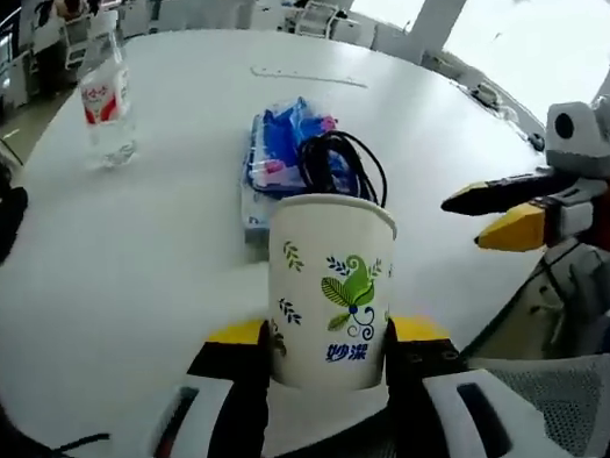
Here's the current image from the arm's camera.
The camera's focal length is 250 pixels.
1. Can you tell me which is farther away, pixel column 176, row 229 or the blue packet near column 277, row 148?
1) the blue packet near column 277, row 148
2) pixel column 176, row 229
1
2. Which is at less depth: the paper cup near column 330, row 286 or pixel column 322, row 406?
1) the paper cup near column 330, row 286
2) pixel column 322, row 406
1
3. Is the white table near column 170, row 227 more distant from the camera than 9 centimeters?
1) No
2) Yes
2
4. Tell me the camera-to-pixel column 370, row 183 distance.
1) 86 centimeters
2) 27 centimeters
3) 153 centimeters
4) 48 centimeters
2
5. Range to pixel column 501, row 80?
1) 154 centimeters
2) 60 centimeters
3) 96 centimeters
1
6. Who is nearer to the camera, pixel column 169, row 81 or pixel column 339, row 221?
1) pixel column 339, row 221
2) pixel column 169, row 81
1
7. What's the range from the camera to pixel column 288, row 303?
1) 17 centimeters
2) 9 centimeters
2
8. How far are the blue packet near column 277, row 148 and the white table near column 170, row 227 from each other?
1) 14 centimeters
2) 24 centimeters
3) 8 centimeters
1
